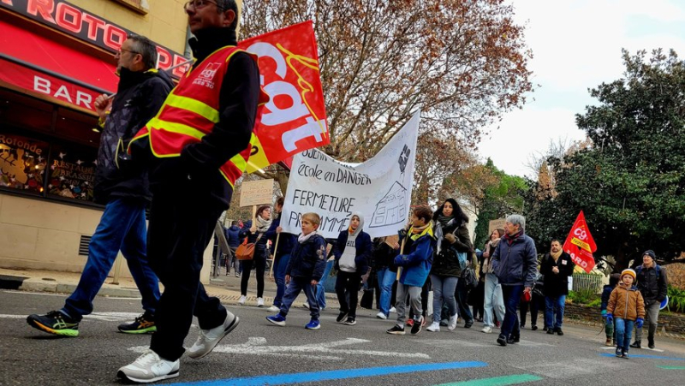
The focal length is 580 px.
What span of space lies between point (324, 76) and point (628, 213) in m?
11.8

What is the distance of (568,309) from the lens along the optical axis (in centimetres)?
2002

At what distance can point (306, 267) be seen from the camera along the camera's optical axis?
24.0 feet

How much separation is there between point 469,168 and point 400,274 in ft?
98.0

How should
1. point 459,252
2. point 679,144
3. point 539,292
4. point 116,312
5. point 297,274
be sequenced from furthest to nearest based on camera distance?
1. point 679,144
2. point 539,292
3. point 459,252
4. point 297,274
5. point 116,312

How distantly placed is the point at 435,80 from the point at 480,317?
8420 mm

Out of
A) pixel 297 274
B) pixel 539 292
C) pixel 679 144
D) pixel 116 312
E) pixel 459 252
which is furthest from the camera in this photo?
pixel 679 144

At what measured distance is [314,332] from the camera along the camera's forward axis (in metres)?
6.55

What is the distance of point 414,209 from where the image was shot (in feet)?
25.5

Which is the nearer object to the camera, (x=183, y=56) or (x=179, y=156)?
(x=179, y=156)

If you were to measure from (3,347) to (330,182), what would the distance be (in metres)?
6.62

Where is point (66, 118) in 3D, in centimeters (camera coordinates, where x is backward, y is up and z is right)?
(-1128, 146, -540)

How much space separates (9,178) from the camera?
10.3 meters

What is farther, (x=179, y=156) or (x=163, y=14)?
(x=163, y=14)

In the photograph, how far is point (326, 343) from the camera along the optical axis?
552 cm

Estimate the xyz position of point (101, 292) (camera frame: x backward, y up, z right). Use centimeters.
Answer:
(-809, -139, -338)

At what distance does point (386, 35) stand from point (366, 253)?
1114 cm

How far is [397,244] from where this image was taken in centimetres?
1070

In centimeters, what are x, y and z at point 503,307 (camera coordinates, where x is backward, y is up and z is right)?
(-1020, -203, 284)

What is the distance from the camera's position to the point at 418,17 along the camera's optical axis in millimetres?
17766

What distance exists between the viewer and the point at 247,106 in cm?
287

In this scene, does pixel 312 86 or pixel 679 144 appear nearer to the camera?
pixel 312 86

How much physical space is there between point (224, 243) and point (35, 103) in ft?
26.9
